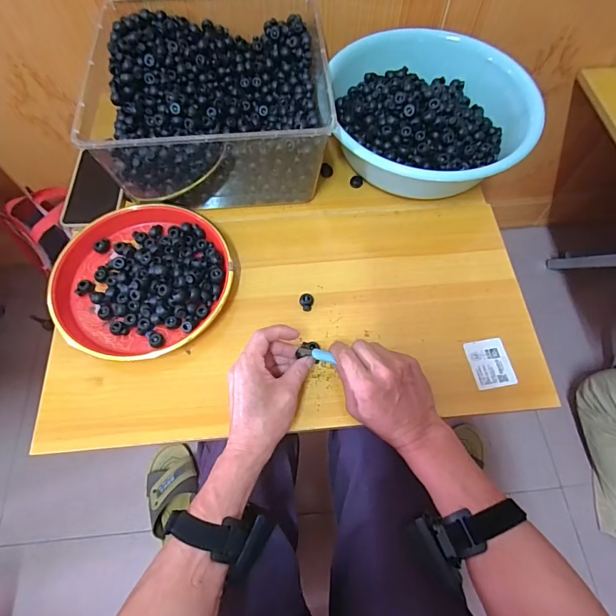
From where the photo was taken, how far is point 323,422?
0.462 metres

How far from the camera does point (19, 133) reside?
725 mm

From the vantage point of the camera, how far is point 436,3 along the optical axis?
57.5cm

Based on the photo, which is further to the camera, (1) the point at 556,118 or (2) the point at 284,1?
(1) the point at 556,118

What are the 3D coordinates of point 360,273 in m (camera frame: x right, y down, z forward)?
(0.069, -0.045, 0.535)

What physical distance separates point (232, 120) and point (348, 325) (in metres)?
0.329

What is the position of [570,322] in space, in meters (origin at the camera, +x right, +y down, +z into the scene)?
(0.654, 0.036, 1.017)

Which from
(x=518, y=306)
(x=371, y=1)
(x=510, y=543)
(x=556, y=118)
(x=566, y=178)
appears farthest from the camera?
(x=566, y=178)

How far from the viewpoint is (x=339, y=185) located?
590 millimetres

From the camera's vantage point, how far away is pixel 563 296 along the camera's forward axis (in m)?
1.032

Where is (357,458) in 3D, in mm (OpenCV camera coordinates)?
(59, 180, 489)

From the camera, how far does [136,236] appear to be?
54.6 cm

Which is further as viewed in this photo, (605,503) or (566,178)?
(566,178)

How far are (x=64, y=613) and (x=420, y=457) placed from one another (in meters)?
0.773

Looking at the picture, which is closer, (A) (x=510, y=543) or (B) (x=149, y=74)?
(A) (x=510, y=543)

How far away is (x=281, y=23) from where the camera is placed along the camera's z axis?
572mm

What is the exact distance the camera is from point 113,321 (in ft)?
1.628

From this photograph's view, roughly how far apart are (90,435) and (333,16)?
0.634 meters

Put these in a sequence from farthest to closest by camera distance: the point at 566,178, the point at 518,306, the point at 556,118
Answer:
the point at 566,178
the point at 556,118
the point at 518,306

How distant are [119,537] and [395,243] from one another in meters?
0.774

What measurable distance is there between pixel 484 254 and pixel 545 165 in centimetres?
50.5

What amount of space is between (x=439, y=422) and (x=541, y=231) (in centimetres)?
85.4

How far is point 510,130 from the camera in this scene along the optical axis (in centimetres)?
56.7
